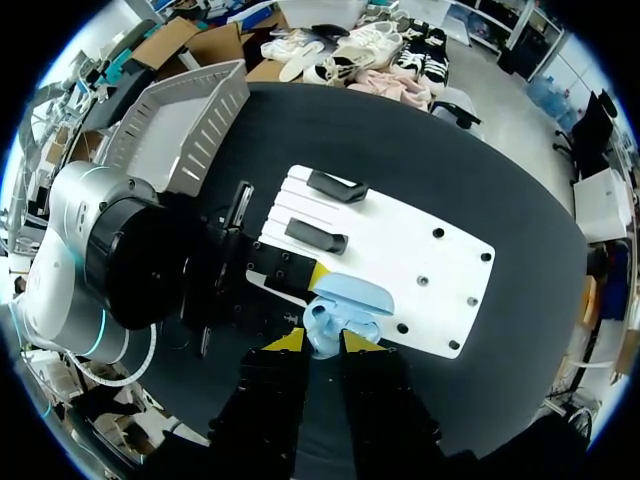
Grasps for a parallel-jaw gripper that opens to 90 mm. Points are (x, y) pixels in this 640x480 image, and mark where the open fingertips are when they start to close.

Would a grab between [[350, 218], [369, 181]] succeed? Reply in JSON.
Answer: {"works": true}

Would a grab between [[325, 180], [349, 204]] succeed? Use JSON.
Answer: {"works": false, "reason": "too_narrow"}

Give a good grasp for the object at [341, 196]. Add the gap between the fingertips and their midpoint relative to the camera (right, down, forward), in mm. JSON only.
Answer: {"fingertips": [[330, 208], [343, 176]], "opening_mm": 43, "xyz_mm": [15, -69, 239]}

